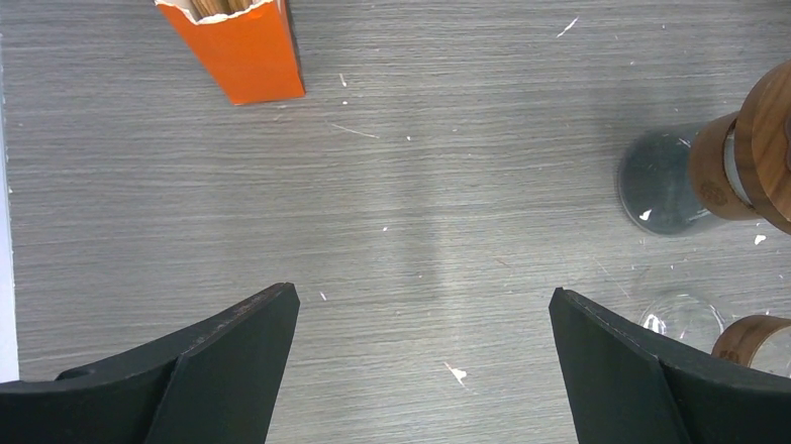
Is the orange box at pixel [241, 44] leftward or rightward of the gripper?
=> left
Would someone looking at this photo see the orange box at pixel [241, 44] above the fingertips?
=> yes
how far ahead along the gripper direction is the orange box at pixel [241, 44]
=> 0.154 meters
